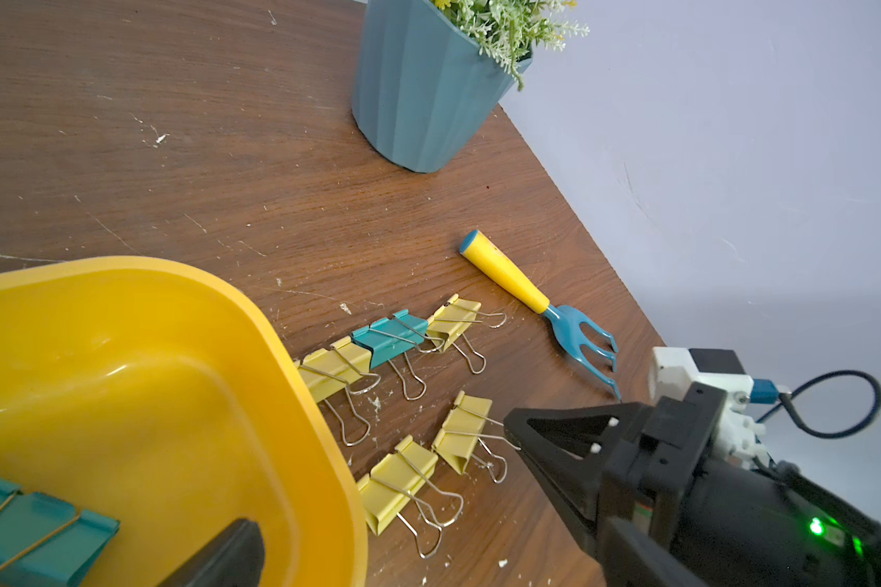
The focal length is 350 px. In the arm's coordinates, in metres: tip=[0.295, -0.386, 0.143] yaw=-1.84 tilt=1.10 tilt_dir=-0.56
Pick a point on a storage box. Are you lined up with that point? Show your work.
Storage box: pixel (140, 278)
Going straight down, the gripper lands at: (359, 538)
Offset right in the image ≈ -0.099 m
Offset up in the image ≈ 0.083 m
Image right, in the arm's axes = (cos(yaw), sin(yaw)) = (cos(-1.84), sin(-1.84)) = (-0.266, -0.964)
Image up, in the arm's axes = (-sin(yaw), cos(yaw)) = (0.964, -0.266)
Move = offset right * image right + offset up * image up = -0.099 * (-0.266, -0.964) + 0.083 * (0.964, -0.266) = (0.106, 0.073) m
Goal = tip + move = (0.295, -0.386) + (0.106, 0.073) = (0.401, -0.313) m
Length of the move = sqrt(0.106^2 + 0.073^2) = 0.129 m
Lined up (within 0.02 m)? 0.129 >= 0.02, so no
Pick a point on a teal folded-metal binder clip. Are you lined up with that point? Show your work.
Teal folded-metal binder clip: pixel (14, 534)
Going straight down, the gripper lands at: (359, 538)
Offset right in the image ≈ -0.115 m
Offset up in the image ≈ 0.002 m
Image right, in the arm's axes = (cos(yaw), sin(yaw)) = (cos(-1.84), sin(-1.84)) = (-0.266, -0.964)
Image up, in the arm's axes = (-sin(yaw), cos(yaw)) = (0.964, -0.266)
Move = offset right * image right + offset up * image up = -0.115 * (-0.266, -0.964) + 0.002 * (0.964, -0.266) = (0.033, 0.110) m
Goal = tip + move = (0.295, -0.386) + (0.033, 0.110) = (0.328, -0.276) m
Length of the move = sqrt(0.033^2 + 0.110^2) = 0.115 m
Lined up (within 0.02 m)? 0.115 >= 0.02, so no
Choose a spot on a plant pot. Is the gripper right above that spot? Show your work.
Plant pot: pixel (413, 103)
Going straight down, the gripper lands at: (359, 538)
Offset right in the image ≈ 0.013 m
Offset up in the image ≈ 0.281 m
Image right, in the arm's axes = (cos(yaw), sin(yaw)) = (cos(-1.84), sin(-1.84)) = (-0.266, -0.964)
Image up, in the arm's axes = (-sin(yaw), cos(yaw)) = (0.964, -0.266)
Move = offset right * image right + offset up * image up = 0.013 * (-0.266, -0.964) + 0.281 * (0.964, -0.266) = (0.267, -0.087) m
Goal = tip + move = (0.295, -0.386) + (0.267, -0.087) = (0.562, -0.473) m
Length of the move = sqrt(0.267^2 + (-0.087)^2) = 0.281 m
Lined up (within 0.02 m)? 0.281 >= 0.02, so no
